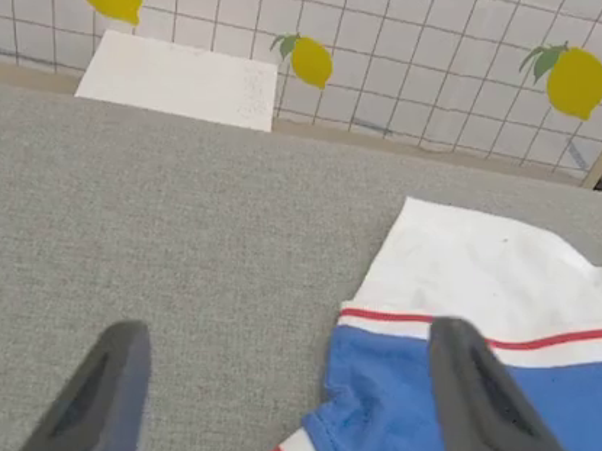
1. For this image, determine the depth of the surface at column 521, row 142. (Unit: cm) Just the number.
99.1
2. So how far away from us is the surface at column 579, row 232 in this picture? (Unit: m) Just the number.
0.410
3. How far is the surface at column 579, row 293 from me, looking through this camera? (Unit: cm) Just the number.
34.1
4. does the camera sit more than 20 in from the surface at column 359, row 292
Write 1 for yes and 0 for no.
0
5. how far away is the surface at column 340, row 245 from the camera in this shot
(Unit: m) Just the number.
0.350
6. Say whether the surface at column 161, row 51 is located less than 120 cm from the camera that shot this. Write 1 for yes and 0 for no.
1
